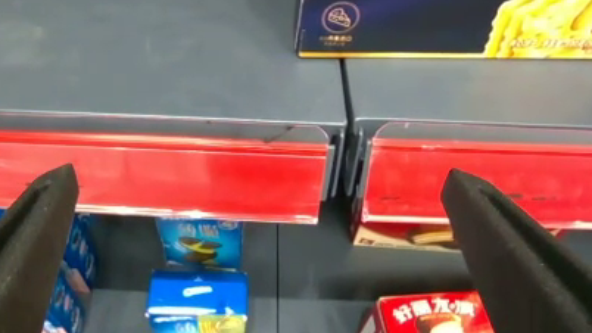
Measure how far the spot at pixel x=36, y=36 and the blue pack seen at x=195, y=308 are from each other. Approx. 11.6 inches.
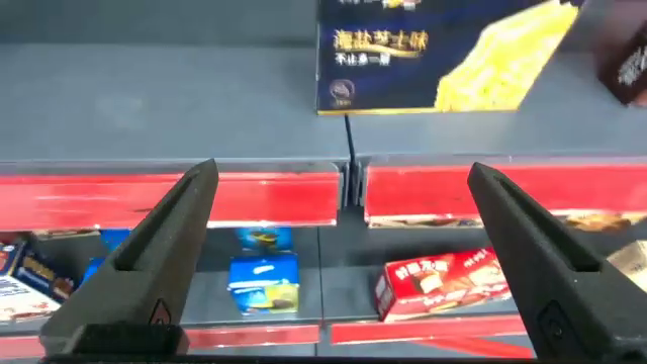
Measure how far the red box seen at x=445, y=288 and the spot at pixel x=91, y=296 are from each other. Approx. 19.3 inches.
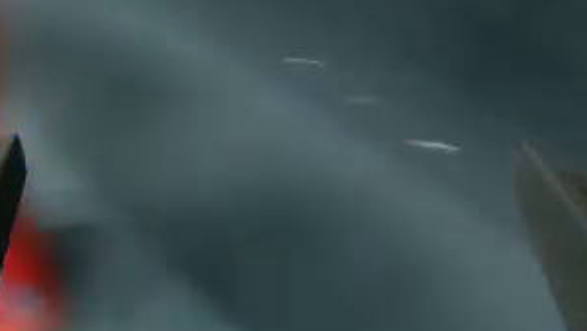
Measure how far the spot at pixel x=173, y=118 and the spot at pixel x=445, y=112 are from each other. Approx. 6.4 inches.
